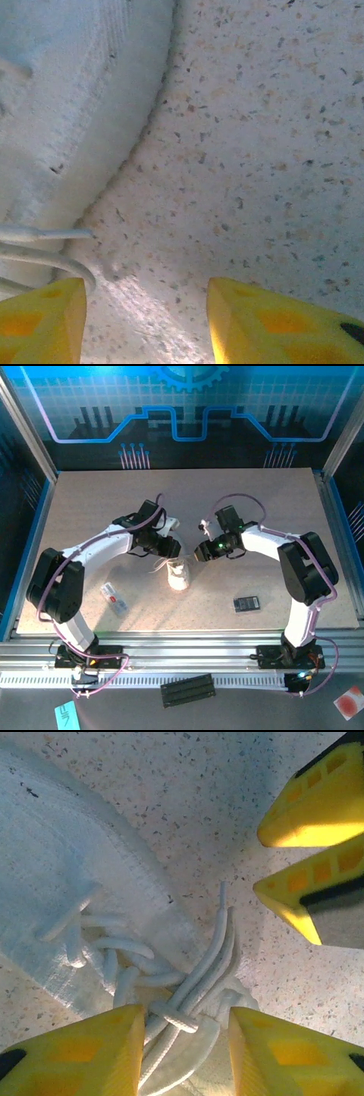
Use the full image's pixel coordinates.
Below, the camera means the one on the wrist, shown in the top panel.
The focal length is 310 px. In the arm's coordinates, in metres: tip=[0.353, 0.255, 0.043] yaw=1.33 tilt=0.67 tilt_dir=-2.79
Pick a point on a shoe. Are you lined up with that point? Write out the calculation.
Shoe: pixel (46, 83)
Spot straight below the gripper: (178, 272)
Gap right in the image ≈ -0.037 m
Gap up in the image ≈ 0.072 m
Image right, in the arm's axes = (cos(yaw), sin(yaw)) = (cos(1.33), sin(1.33)) = (0.238, 0.971)
Image up, in the arm's axes = (-sin(yaw), cos(yaw)) = (-0.971, 0.238)
Move = gap right × image right + gap up × image up = -0.037 × (0.238, 0.971) + 0.072 × (-0.971, 0.238) = (-0.079, -0.019) m
Target = tip + move = (0.353, 0.255) + (-0.079, -0.019) = (0.274, 0.236) m
Distance to move = √((-0.079)² + (-0.019)²) = 0.081 m
Lined up (within 0.02 m)? 0.081 ≥ 0.02, so no
